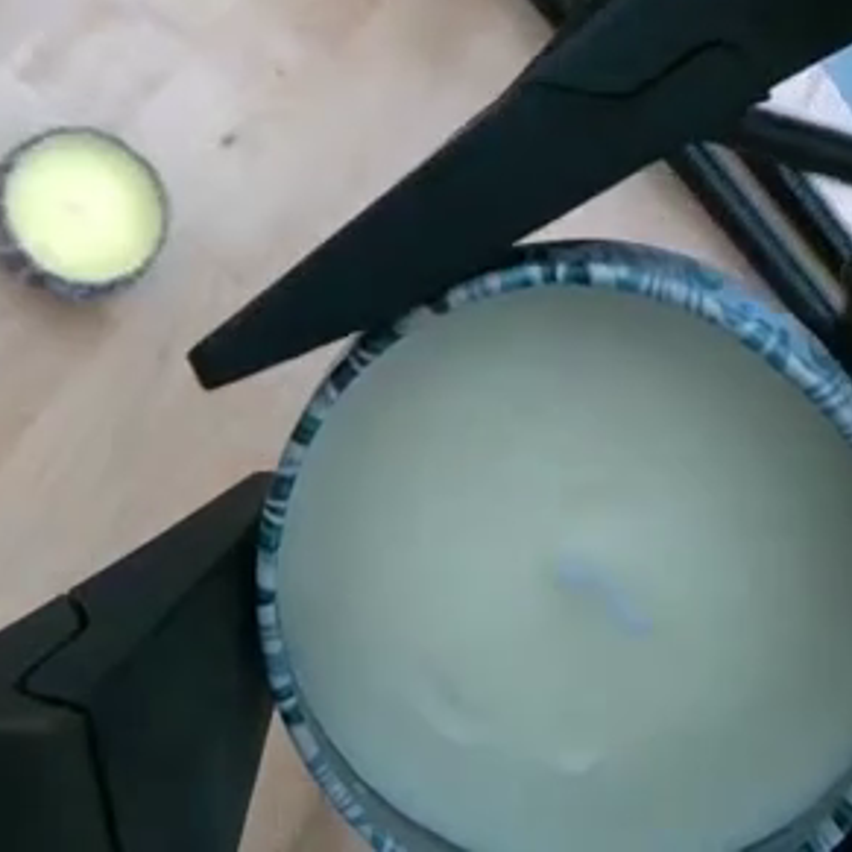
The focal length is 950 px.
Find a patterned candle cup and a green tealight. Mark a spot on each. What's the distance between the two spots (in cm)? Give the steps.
Patterned candle cup: at (598, 563), depth ~ 8.8 cm
Green tealight: at (80, 209), depth ~ 34.5 cm
Difference in the image plane ~ 16.9 cm
Depth difference = 34.5 - 8.8 = 25.7 cm
Straight-line distance = sqrt(difference in the image plane**2 + depth difference**2) = sqrt(16.9**2 + 25.7**2) = 30.8 cm
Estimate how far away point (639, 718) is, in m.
0.091
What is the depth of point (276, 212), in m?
0.424
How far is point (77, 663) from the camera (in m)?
0.064
